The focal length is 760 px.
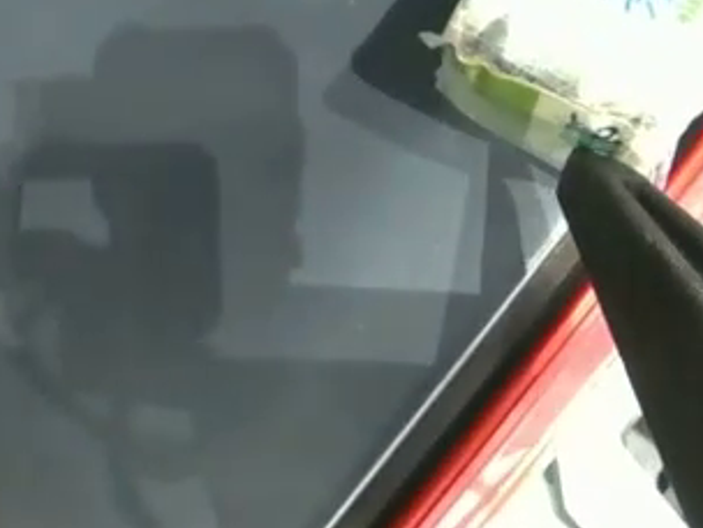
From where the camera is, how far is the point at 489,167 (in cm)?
15.1

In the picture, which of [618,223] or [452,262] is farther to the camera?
[452,262]

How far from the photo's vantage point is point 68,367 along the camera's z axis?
0.514 feet

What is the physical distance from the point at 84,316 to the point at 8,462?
36 millimetres

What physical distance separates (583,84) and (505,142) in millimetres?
53

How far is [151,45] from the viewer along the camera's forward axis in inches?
6.26

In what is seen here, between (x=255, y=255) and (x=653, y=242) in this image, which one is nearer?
(x=653, y=242)

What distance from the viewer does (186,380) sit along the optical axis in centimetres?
15.4

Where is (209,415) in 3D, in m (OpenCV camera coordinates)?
(-0.029, 0.031, 0.153)

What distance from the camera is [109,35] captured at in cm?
16.0

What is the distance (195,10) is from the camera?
0.159 m

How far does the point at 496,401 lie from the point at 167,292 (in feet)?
0.223

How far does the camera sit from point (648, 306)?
10.9cm

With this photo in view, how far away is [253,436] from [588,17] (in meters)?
0.098

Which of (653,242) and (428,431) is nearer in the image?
(653,242)

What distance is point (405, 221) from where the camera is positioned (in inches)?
6.00

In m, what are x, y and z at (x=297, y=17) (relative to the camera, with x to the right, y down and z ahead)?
(-0.012, -0.052, 0.157)

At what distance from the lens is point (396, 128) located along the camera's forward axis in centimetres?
15.4

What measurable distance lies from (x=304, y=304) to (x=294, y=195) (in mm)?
22

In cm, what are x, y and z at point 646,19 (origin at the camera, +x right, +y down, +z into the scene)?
(3.5, -2.9, 9.7)

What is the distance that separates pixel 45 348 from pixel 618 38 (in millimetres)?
124
